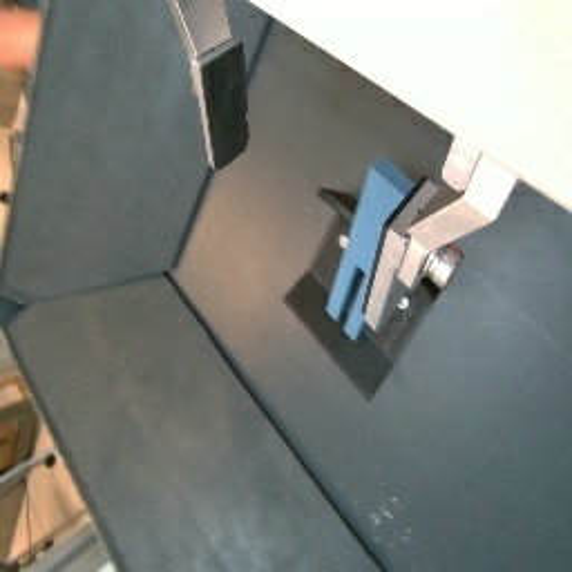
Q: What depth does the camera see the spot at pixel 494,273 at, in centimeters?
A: 31.0 cm, roughly.
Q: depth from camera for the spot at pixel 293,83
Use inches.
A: It's about 15.3 in away.
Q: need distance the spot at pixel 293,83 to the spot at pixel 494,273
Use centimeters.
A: Best guess: 25.3 cm.
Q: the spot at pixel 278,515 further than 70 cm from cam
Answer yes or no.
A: no
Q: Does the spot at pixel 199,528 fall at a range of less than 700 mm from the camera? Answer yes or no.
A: yes
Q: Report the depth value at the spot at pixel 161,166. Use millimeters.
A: The spot at pixel 161,166 sits about 444 mm away.
